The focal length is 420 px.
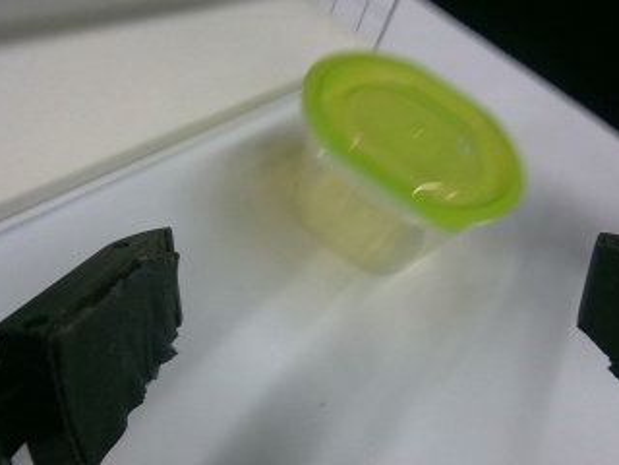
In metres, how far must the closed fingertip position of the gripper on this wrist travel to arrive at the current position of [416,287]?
0.10

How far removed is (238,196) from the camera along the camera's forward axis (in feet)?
0.68

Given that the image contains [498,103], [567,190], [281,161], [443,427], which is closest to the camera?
[443,427]

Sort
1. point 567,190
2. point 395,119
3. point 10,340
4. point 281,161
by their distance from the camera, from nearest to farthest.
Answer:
point 10,340 < point 395,119 < point 281,161 < point 567,190

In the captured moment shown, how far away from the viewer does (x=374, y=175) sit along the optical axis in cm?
14.8

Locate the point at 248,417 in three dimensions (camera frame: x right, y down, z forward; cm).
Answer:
(-2.1, 6.3, 14.4)

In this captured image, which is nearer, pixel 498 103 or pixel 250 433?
pixel 250 433

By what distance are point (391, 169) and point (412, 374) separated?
0.09 m

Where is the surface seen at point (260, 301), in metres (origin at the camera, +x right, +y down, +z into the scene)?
(-0.020, 0.028, 0.174)

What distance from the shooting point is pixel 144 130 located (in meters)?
0.19

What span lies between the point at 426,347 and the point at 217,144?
146 millimetres

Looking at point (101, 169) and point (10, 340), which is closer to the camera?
point (10, 340)

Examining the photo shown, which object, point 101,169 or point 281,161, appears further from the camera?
point 281,161

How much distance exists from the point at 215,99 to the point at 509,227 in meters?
0.19

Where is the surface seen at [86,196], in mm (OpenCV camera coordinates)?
(-92, -15, 179)

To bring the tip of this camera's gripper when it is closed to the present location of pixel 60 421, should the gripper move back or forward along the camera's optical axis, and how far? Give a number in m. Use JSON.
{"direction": "back", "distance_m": 0.052}

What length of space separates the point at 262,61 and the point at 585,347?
24.9 centimetres

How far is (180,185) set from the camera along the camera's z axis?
199mm

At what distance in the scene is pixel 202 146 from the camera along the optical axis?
219 millimetres

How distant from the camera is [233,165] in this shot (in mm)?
218

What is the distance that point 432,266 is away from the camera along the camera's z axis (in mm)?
217

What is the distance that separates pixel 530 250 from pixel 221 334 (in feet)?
0.65

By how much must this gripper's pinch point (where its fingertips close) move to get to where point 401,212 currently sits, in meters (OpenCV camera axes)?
(0.014, -0.014, 0.033)

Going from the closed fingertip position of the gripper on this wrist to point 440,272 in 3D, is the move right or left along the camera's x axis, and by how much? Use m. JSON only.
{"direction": "right", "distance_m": 0.050}

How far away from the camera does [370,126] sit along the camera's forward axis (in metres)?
0.17

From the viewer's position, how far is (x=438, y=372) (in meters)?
0.18

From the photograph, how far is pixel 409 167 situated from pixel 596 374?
15.2 cm
